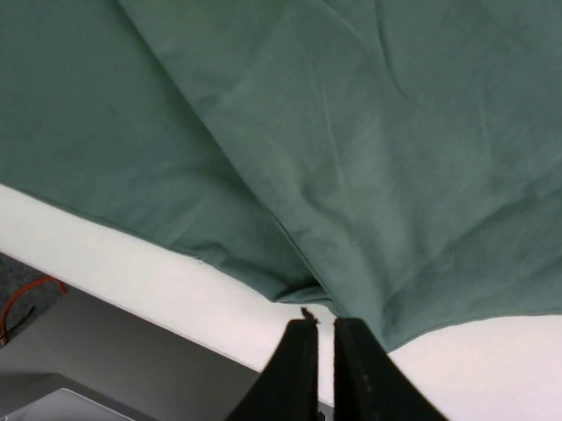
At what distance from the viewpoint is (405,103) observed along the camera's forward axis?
235 mm

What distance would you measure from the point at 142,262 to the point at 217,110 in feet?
0.28

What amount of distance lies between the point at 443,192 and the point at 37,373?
1.516ft

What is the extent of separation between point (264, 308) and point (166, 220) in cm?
6.5

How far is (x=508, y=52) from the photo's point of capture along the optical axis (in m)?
0.22

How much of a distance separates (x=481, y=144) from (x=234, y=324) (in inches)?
5.58

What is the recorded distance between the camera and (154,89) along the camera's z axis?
0.867ft

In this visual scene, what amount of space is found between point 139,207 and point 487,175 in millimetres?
166

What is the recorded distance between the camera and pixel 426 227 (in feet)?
0.77

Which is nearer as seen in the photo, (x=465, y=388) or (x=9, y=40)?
(x=465, y=388)

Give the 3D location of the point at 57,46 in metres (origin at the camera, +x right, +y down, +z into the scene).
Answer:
(-0.112, -0.083, 0.276)

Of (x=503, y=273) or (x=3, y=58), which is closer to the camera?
(x=503, y=273)

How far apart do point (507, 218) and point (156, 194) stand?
6.49 inches

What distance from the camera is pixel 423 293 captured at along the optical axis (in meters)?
0.23

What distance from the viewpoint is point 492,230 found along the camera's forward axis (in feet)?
0.75

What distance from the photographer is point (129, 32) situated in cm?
26.6

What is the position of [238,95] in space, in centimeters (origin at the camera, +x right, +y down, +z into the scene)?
(-2.0, -5.5, 25.4)

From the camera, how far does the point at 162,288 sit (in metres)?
0.27

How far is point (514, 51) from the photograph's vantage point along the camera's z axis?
223 millimetres

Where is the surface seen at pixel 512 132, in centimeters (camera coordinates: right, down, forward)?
(9.9, -3.4, 22.4)
